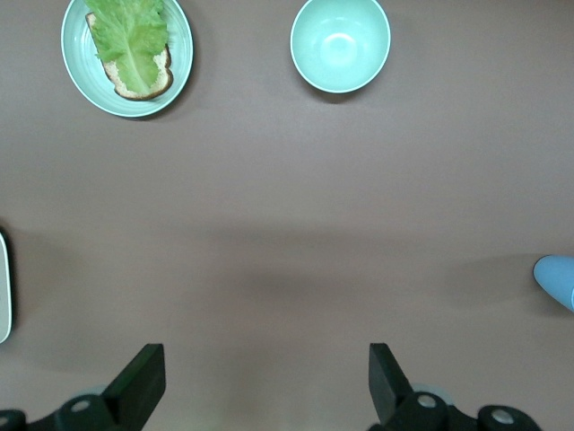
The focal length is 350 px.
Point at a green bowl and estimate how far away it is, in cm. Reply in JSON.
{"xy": [339, 36], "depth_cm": 50.9}
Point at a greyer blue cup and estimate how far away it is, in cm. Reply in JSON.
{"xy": [552, 269], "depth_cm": 51.9}
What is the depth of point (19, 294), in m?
0.63
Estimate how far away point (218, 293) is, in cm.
60.4
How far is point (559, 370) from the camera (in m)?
0.59
